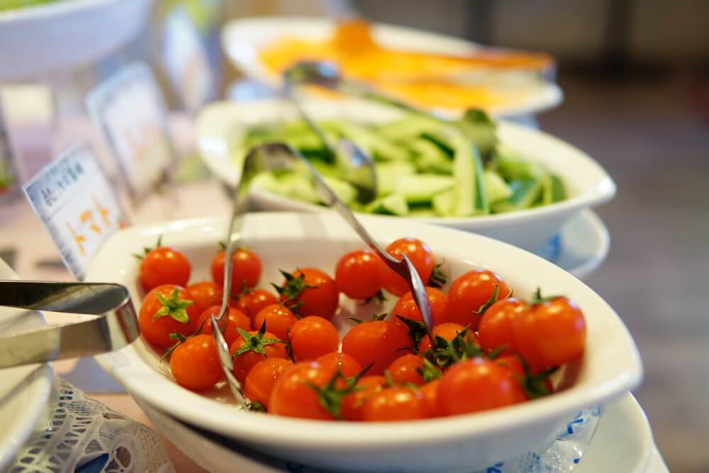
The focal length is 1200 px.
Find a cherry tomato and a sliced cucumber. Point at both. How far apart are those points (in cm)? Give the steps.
Cherry tomato: pixel (476, 387), depth: about 42.2 cm
Sliced cucumber: pixel (422, 186), depth: about 63.8 cm
Gap in the image plane: about 8.0 cm
Depth gap = 63.8 - 42.2 = 21.6 cm
Distance = sqrt(gap in the image plane^2 + depth gap^2) = sqrt(8.0^2 + 21.6^2) = 23.0 cm
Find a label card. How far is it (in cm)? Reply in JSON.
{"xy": [134, 126], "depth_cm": 71.1}
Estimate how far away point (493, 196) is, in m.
0.64
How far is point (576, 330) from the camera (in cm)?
44.2
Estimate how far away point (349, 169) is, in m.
0.67
